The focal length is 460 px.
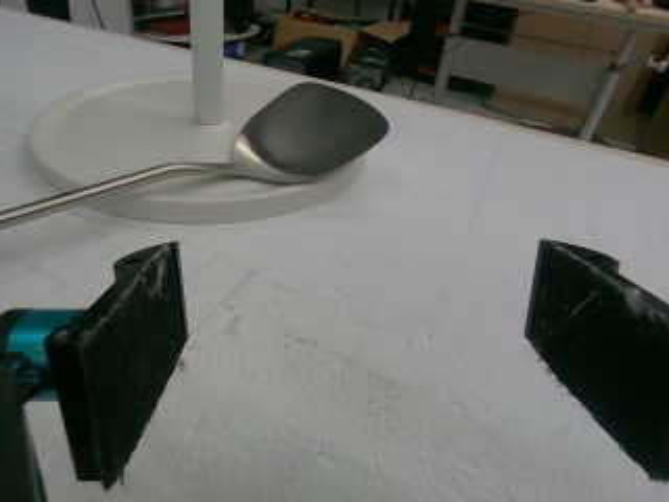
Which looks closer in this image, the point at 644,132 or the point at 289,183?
the point at 289,183

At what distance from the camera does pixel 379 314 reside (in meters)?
0.181

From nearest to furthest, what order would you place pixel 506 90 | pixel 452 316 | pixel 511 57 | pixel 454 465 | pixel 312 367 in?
1. pixel 454 465
2. pixel 312 367
3. pixel 452 316
4. pixel 511 57
5. pixel 506 90

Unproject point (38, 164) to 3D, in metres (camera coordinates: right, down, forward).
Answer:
(-0.155, -0.046, 0.229)

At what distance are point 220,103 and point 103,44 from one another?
0.267 m

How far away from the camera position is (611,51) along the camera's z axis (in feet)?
5.981

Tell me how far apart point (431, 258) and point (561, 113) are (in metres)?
2.226

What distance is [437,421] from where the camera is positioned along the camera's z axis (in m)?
0.145

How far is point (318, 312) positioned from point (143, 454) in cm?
7.9

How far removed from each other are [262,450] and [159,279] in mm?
70

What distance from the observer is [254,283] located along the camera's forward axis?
187mm

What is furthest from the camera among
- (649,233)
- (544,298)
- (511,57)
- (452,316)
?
(511,57)

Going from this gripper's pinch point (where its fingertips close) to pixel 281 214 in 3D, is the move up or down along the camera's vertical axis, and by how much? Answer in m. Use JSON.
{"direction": "up", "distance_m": 0.025}

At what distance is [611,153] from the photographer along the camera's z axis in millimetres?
350

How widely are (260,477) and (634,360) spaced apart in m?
0.095

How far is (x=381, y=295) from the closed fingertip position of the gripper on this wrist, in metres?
0.080

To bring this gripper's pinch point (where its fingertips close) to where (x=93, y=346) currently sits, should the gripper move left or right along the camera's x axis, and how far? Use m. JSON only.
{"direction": "left", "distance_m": 0.035}

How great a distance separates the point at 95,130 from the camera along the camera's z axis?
0.261 meters

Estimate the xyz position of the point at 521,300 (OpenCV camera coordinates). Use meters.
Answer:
(0.079, 0.021, 0.198)

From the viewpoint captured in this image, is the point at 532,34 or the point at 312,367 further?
the point at 532,34

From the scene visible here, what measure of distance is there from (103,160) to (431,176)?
19.0 centimetres

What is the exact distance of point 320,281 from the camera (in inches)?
7.58

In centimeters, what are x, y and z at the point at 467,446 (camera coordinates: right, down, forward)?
(4.0, 5.9, 13.9)

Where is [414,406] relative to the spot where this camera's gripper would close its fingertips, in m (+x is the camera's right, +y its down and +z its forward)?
(0.023, 0.044, 0.036)

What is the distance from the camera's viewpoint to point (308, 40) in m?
1.840

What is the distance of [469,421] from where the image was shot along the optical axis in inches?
5.75

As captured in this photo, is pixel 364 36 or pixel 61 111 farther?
pixel 364 36
